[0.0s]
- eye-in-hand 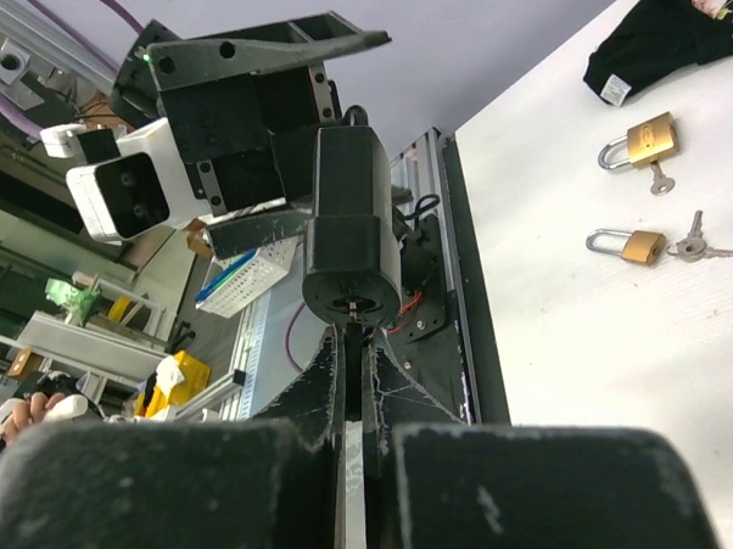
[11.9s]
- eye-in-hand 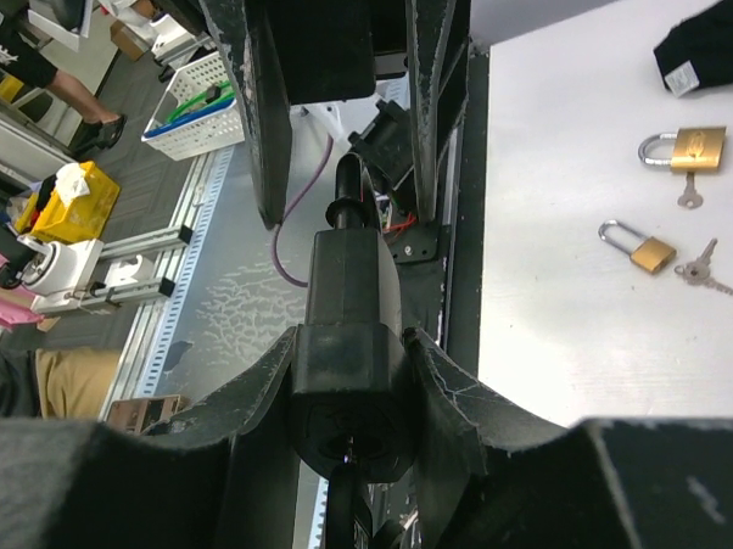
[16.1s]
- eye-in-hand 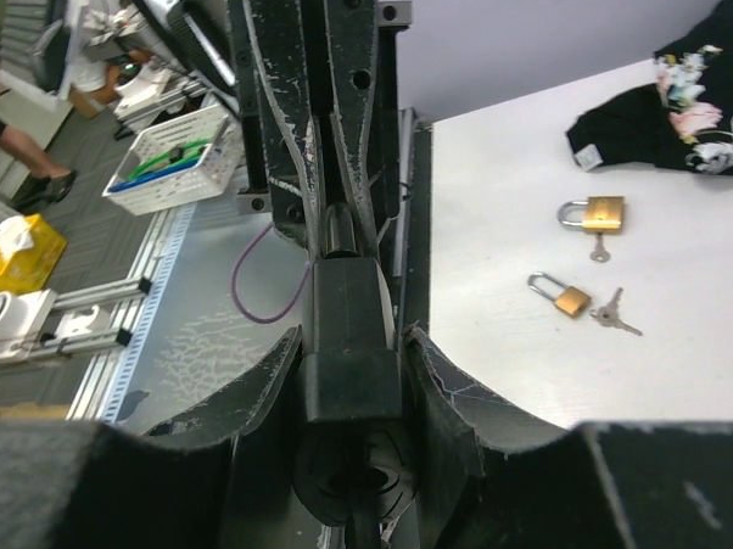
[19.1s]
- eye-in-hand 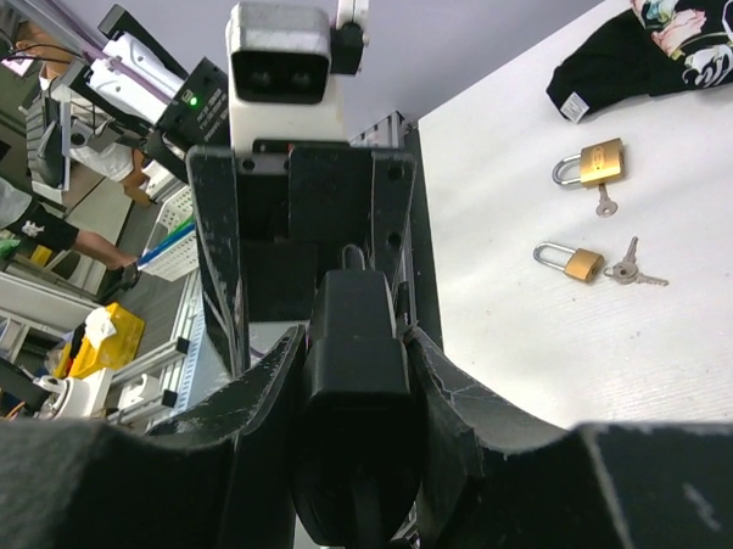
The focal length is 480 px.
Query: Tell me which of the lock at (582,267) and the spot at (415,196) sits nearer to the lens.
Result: the lock at (582,267)
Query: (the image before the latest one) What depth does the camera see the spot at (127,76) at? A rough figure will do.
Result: about 1343mm
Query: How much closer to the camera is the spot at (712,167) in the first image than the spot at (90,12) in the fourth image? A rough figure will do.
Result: 276mm
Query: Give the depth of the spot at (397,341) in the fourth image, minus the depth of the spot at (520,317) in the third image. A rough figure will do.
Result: -437mm
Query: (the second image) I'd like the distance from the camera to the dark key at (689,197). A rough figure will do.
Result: about 460mm
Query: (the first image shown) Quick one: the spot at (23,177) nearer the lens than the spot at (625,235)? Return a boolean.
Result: false
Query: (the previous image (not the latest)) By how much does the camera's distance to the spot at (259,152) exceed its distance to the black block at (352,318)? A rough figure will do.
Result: about 96mm
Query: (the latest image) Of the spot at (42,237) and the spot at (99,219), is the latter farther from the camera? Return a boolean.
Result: true
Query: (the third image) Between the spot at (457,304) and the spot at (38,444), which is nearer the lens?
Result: the spot at (38,444)
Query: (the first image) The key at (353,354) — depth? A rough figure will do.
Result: about 117mm
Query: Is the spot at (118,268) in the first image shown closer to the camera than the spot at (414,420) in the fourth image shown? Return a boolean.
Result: false
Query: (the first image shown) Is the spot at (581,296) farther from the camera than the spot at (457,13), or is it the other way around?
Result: the spot at (457,13)
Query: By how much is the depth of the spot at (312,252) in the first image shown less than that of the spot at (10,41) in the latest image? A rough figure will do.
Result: 649mm
